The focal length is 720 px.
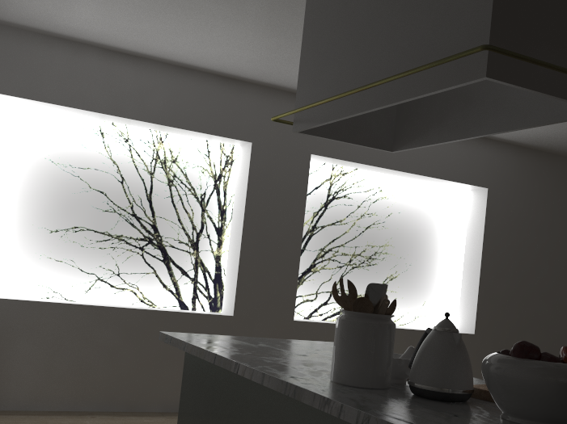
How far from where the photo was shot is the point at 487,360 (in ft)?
5.70

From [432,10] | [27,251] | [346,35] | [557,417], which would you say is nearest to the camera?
[557,417]

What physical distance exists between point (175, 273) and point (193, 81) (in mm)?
1413

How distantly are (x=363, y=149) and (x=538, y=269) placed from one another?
211 cm

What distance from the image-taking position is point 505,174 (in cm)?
630

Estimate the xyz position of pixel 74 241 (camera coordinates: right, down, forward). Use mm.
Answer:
(-1471, 205, 5015)

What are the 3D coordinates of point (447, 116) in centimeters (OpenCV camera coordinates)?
(52, -30, 228)

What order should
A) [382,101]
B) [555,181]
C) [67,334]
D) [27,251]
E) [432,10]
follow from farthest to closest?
[555,181] → [27,251] → [67,334] → [382,101] → [432,10]

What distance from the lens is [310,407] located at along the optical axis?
201cm

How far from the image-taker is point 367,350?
1988 mm

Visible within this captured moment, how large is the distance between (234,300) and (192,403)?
2.32 metres

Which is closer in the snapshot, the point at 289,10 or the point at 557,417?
the point at 557,417

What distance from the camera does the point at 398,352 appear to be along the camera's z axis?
5739mm

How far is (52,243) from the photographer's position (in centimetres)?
495

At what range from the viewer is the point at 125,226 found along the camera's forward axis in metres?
5.19

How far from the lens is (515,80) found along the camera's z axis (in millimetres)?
1600

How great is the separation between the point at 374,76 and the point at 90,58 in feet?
10.5

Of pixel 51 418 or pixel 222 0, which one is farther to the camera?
pixel 51 418

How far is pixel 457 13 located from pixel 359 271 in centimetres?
451

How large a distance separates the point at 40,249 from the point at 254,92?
1.87 meters

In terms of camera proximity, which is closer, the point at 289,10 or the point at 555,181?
the point at 289,10

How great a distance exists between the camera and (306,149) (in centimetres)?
542

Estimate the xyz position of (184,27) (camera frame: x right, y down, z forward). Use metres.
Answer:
(-0.57, -1.06, 4.16)
